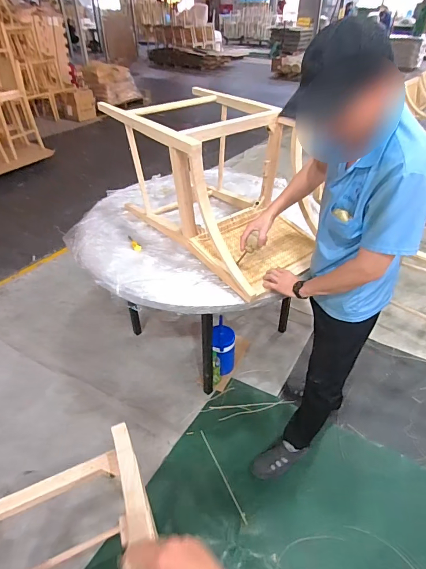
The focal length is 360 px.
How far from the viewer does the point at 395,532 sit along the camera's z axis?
138.6 cm

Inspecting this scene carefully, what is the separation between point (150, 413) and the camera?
1785 millimetres

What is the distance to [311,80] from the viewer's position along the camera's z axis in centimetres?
81.9

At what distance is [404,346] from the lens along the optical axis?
6.823ft

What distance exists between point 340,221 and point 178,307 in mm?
622

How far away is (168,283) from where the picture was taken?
1.329 metres

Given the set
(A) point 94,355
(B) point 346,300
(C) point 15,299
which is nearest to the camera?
(B) point 346,300

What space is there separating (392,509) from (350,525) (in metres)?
0.206

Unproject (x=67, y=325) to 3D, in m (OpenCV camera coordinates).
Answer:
(-0.961, 0.273, 2.369)

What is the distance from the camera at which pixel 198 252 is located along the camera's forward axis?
1389mm

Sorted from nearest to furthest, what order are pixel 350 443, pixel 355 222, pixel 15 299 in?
pixel 355 222, pixel 350 443, pixel 15 299

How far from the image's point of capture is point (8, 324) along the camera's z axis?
232.0cm

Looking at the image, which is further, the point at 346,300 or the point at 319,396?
the point at 319,396

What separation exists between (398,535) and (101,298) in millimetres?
2127

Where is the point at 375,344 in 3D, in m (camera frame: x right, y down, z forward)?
(0.952, 0.353, 2.097)

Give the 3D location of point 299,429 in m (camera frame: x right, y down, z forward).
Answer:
(0.366, 0.612, 1.510)

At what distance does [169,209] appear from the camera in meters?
1.765

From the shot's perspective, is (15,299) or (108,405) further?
(15,299)

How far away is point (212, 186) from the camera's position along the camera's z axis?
1.890 m

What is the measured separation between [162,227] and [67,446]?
43.99 inches

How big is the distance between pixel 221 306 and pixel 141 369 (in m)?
0.936

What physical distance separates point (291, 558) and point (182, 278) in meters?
1.076
